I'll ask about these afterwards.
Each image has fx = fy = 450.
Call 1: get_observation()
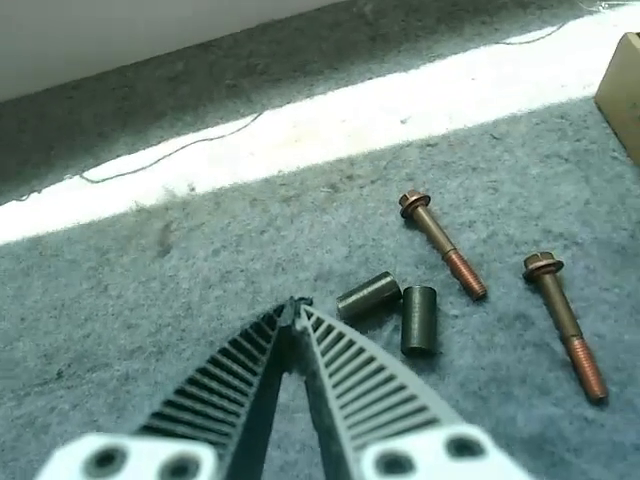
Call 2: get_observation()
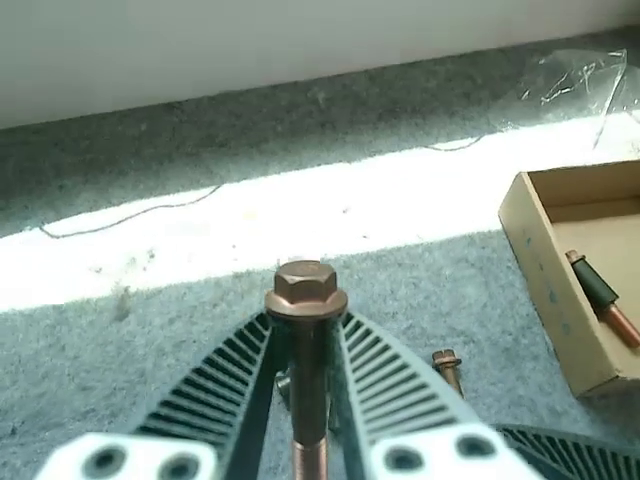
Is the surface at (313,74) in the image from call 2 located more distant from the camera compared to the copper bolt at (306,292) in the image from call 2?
Yep.

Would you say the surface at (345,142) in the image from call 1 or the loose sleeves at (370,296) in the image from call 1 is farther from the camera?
The surface at (345,142) in the image from call 1.

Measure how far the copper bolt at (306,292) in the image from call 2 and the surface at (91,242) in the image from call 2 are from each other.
0.308 m.

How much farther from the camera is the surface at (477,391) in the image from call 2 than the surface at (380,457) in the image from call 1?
0.223 m.

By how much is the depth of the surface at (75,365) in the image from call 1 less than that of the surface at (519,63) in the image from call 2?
0.218 m.

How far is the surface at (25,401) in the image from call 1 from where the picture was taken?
0.261 m.

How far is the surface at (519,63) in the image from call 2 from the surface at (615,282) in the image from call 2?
0.266 m.

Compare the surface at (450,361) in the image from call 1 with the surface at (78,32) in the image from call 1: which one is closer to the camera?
The surface at (450,361) in the image from call 1.

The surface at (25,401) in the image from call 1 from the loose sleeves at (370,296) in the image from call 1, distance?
0.209 m.

